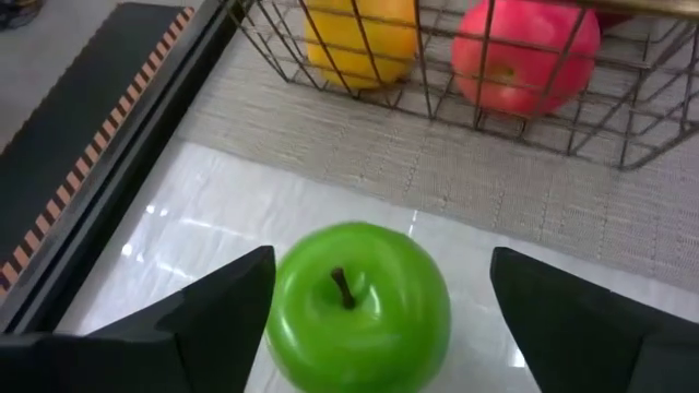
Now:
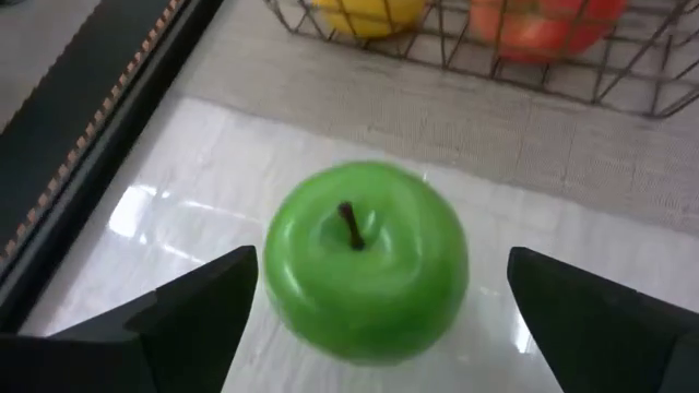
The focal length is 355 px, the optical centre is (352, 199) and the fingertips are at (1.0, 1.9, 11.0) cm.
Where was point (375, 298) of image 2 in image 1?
[364, 354]
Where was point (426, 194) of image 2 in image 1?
[411, 255]
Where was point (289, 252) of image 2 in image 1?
[287, 310]
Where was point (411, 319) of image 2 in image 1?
[397, 374]
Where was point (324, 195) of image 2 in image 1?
[320, 256]
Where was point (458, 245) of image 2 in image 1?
[440, 298]
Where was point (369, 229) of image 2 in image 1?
[359, 289]
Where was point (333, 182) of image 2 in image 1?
[327, 244]
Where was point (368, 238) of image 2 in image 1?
[359, 296]
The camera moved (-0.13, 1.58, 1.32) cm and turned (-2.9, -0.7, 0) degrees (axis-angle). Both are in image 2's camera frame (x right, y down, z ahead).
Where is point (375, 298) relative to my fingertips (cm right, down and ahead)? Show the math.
Same point in image 1: (364, 354)
Lens distortion: small
With the camera's turn undone = (364, 354) rotated by (2.9, 0.7, 0) degrees = (368, 333)
Disparity in y = 333 - 298 = 35 px
Pixels from centre = 333 - 199 = 134 px
Depth = (focal length × move down - pixels from centre × move ahead) / disparity = (355 × 1.58 - 134 × 1.32) / 35 = (560.9 - 176.88) / 35 = 384.02 / 35 = 11.0 cm
Right of the camera = (x - centre x) × depth / focal length = (375 - 352) × 11.0 / 355 = 0.7 cm
Down from the camera = (y - centre y) × depth / focal length = (298 - 199) × 11.0 / 355 = 3.1 cm
Offset = (right, down, depth) - fingertips = (0.7, 3.1, 11.0) - (1.0, 1.9, 11.0) = (-0.3, 1.2, 0.0) cm
Between the fingers? maybe
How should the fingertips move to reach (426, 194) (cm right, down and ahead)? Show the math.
Same point in image 1: (411, 255)
Lens distortion: small
With the camera's turn undone = (411, 255) rotated by (2.9, 0.7, 0) degrees = (415, 237)
Disparity in y = 237 - 194 = 43 px
Pixels from centre = 237 - 199 = 38 px
Depth = (focal length × move down - pixels from centre × move ahead) / disparity = (355 × 1.58 - 38 × 1.32) / 43 = (560.9 - 50.16) / 43 = 510.74 / 43 = 11.9 cm
Right of the camera = (x - centre x) × depth / focal length = (426 - 352) × 11.9 / 355 = 2.5 cm
Down from the camera = (y - centre y) × depth / focal length = (194 - 199) × 11.9 / 355 = -0.2 cm
Offset = (right, down, depth) - fingertips = (2.5, -0.2, 11.9) - (1.0, 1.9, 11.0) = (1.5, -2.1, 0.9) cm
Between the fingers? no
